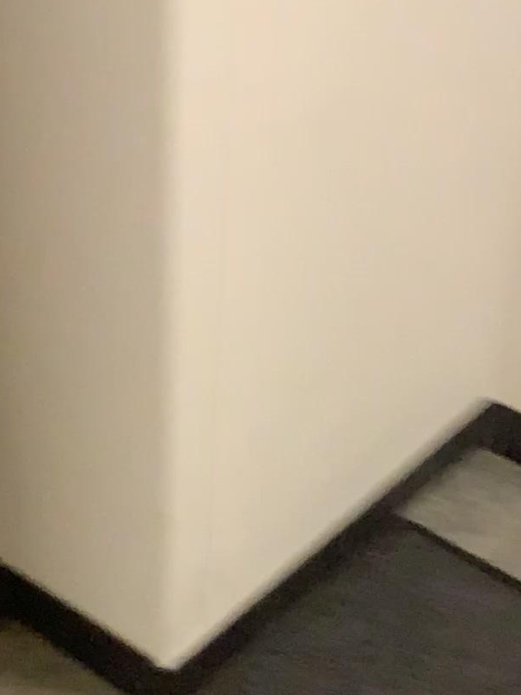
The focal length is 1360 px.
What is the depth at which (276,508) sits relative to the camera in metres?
1.75

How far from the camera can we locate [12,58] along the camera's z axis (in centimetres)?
133

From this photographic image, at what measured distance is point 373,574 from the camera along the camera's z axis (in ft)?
6.35

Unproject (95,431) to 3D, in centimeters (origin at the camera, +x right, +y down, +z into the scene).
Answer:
(-18, 9, 152)

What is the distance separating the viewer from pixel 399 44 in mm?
1525

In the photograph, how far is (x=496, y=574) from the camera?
1.94 meters

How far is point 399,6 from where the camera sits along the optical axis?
58.8 inches

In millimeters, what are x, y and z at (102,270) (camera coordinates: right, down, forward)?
(-160, -78, 1389)

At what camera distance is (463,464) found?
7.02ft

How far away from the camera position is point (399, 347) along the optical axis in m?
1.85

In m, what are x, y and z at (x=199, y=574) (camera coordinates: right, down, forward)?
(-0.08, 0.28, 1.66)

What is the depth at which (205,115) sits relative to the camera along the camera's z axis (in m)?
1.30
